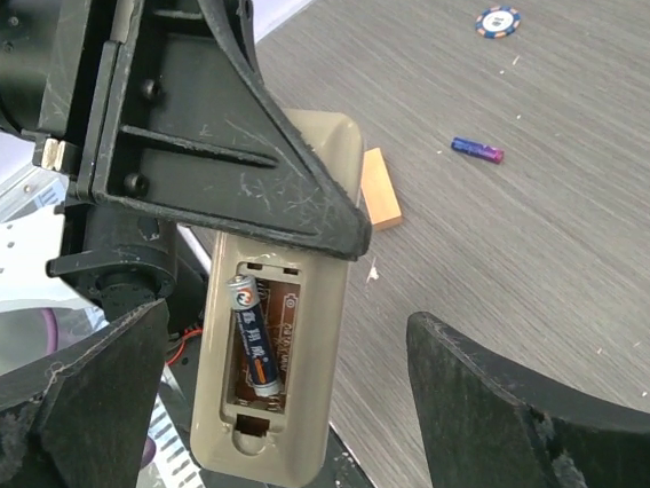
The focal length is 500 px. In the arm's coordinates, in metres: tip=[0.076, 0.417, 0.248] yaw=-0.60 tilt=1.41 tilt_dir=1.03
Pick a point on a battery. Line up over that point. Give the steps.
Battery: at (243, 284)
Spot straight below the gripper: (302, 339)
Gap right in the picture ≈ -0.017 m
Gap up in the picture ≈ 0.018 m
Picture right, in the arm's axes = (cos(yaw), sin(yaw)) = (cos(-0.60), sin(-0.60)) = (0.825, -0.565)
Picture up, in the arm's axes = (-sin(yaw), cos(yaw)) = (0.565, 0.825)
Move = gap right × picture right + gap up × picture up = -0.017 × (0.825, -0.565) + 0.018 × (0.565, 0.825) = (-0.004, 0.024) m
Goal = tip + move = (0.076, 0.417) + (-0.004, 0.024) = (0.072, 0.441) m
Length of the move = √((-0.004)² + 0.024²) = 0.024 m
Already lined up (within 0.02 m)? 0.024 ≥ 0.02, so no
